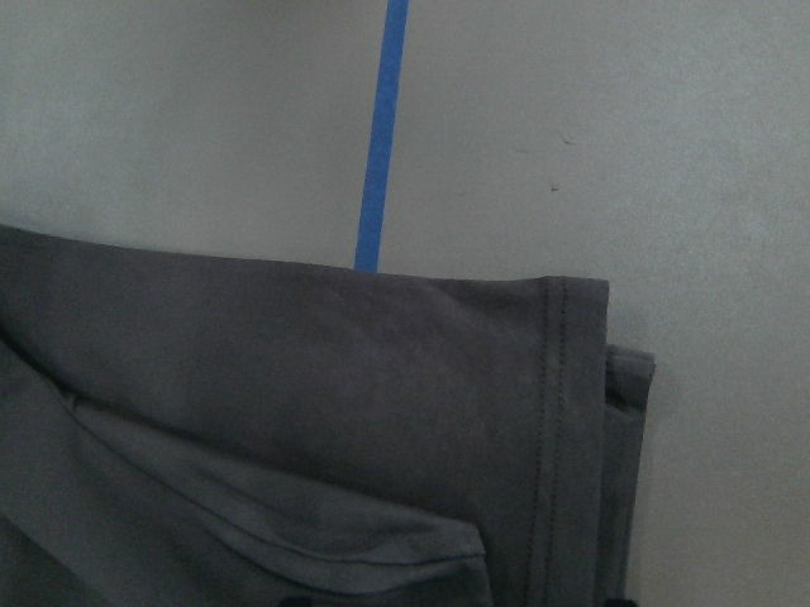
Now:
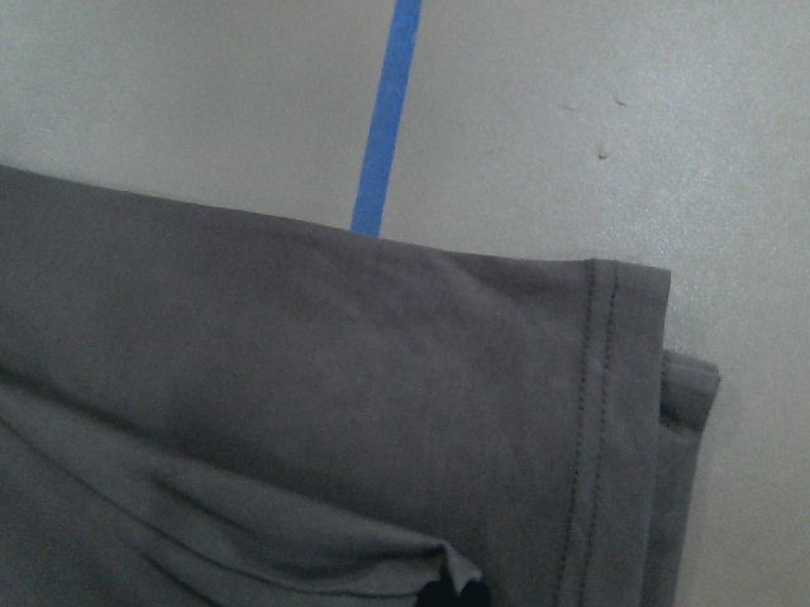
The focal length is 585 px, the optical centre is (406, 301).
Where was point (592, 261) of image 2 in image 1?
[545, 277]
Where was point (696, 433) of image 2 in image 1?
[639, 410]
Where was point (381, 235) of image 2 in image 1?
[379, 269]
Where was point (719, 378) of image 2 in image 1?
[654, 365]
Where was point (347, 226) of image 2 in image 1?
[350, 265]
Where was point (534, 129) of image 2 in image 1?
[496, 171]
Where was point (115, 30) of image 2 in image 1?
[160, 123]
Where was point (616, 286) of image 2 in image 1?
[566, 296]
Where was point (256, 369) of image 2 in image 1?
[286, 385]
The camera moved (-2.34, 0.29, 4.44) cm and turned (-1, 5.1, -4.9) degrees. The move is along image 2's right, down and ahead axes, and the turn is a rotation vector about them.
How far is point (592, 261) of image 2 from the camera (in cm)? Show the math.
In image 1: (545, 277)
Lens distortion: small
Corrected for the turn = (545, 277) rotated by (1, -5.1, 4.9) degrees = (493, 277)
Disparity in x = 493 - 592 = -99 px
Pixels from centre = 493 - 406 = 87 px
Depth = (focal length * move right - pixels from centre * move ahead) / disparity = (585 * (-2.34) - 87 * 4.44) / (-99) = (-1368.9 - 386.28) / (-99) = -1755.18 / (-99) = 17.7 cm
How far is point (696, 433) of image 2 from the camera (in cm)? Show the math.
In image 1: (639, 410)
Lens distortion: small
Corrected for the turn = (639, 410) rotated by (1, -5.1, 4.9) degrees = (571, 413)
Disparity in x = 571 - 696 = -125 px
Pixels from centre = 571 - 406 = 165 px
Depth = (focal length * move right - pixels from centre * move ahead) / disparity = (585 * (-2.34) - 165 * 4.44) / (-125) = (-1368.9 - 732.6) / (-125) = -2101.5 / (-125) = 16.8 cm
